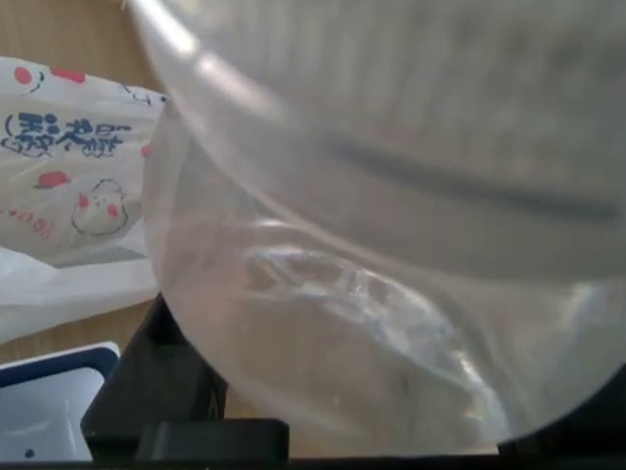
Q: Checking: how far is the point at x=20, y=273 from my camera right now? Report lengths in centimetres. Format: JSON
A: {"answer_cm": 24.5}
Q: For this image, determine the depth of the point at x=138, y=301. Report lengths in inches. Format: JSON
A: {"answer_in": 13.9}
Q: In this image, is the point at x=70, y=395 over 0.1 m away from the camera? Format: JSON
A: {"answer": true}
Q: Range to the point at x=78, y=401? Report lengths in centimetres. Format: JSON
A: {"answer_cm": 27.4}
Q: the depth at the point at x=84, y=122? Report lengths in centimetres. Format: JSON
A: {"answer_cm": 37.0}
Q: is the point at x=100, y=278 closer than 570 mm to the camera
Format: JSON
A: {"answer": true}
